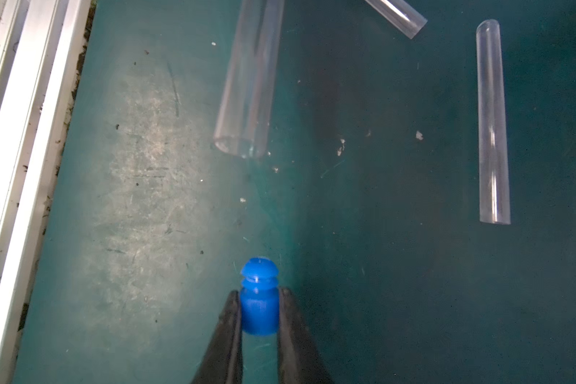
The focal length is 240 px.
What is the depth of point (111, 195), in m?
0.17
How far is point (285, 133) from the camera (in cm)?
18.4
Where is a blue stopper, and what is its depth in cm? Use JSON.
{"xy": [257, 294], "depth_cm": 9.0}
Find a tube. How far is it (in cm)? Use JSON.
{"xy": [494, 179], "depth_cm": 18.1}
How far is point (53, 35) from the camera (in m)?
0.20
